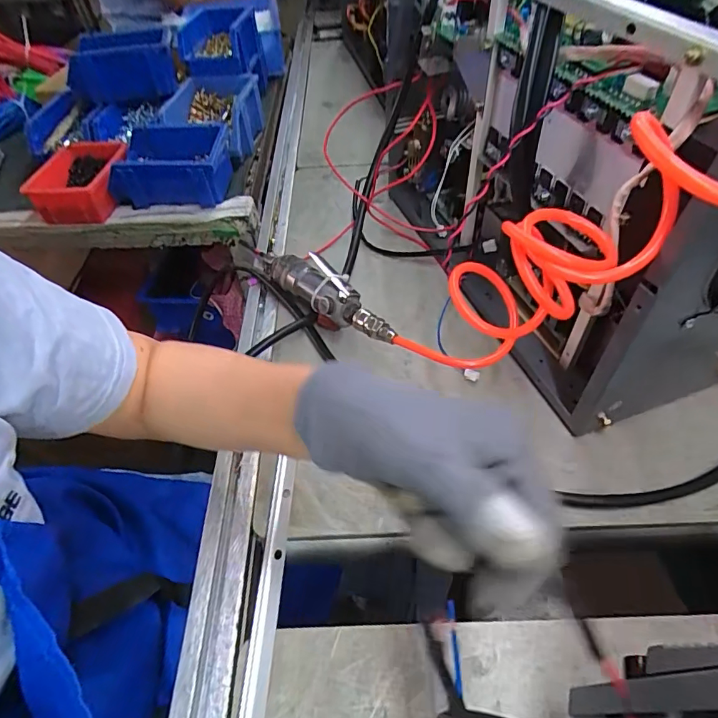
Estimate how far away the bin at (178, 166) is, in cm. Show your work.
Edge pixels: (110, 169), (233, 169)
Actual size ≈ 17.6 cm
Size in the image = 233 - 110 = 123 px
Focal length ≈ 480 px
Distance = focal length × actual size / size in the image = 480 × 17.6 / 123 = 68.7 cm
